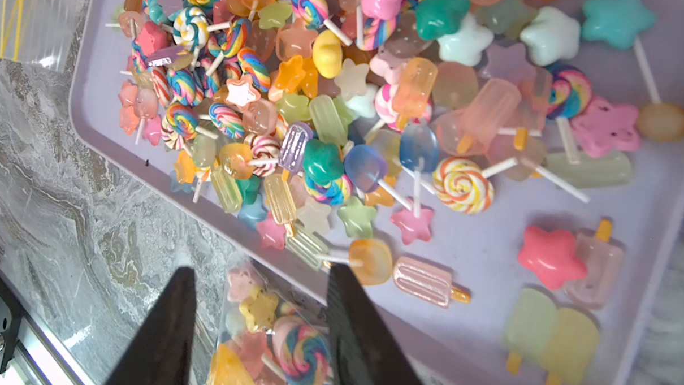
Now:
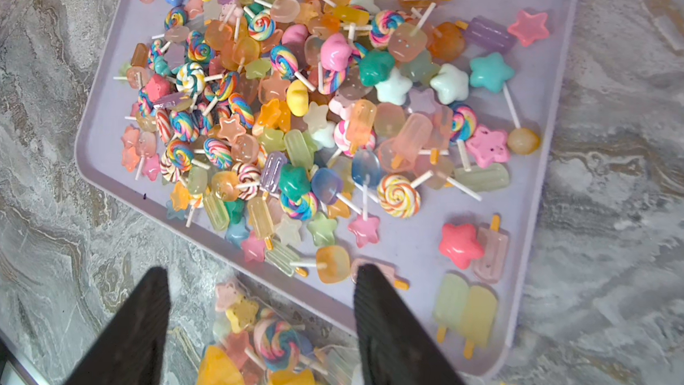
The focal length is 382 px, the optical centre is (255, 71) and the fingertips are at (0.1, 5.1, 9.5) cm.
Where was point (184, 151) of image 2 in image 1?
[185, 117]
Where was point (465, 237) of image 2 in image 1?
[558, 246]
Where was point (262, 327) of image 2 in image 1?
[282, 330]
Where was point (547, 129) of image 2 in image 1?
out of view
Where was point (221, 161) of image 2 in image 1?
[231, 130]
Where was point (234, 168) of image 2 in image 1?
[247, 140]
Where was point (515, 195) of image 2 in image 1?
[641, 196]
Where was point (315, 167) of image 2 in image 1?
[350, 144]
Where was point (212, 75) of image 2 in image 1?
[217, 23]
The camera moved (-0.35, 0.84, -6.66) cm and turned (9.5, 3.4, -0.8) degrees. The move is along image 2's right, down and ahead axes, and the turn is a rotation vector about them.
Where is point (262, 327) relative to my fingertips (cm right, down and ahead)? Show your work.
Same point in image 1: (282, 330)
Lens distortion: small
Corrected for the turn = (282, 330) rotated by (-9.5, -3.4, 0.8) degrees = (257, 435)
Parallax in y = 435 - 327 = 108 px
Pixels from centre = 435 - 71 = 364 px
Depth = (focal length * move down - pixels from centre * move ahead) / parallax = (382 * 0.84 - 364 * (-6.66)) / 108 = (320.88 - (-2424.24)) / 108 = 2745.12 / 108 = 25.4 cm
Right of the camera ~ 0.4 cm
Down from the camera ~ 15.9 cm
From the fingertips = (right, down, depth) - fingertips = (0.4, 15.9, 25.4) - (0.1, 5.1, 9.5) = (0.3, 10.8, 15.9) cm
Would closing now pinch that exact spot? no
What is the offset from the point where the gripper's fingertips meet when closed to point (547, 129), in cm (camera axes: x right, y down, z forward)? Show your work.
Same point in image 1: out of view, so can't triangulate
Depth by eye ~ 21.2 cm
Right of the camera ~ 16.2 cm
Down from the camera ~ 3.0 cm
From the fingertips = (right, down, depth) - fingertips = (16.2, 3.0, 21.2) - (0.1, 5.1, 9.5) = (16.1, -2.1, 11.7) cm
Would closing now pinch that exact spot? no
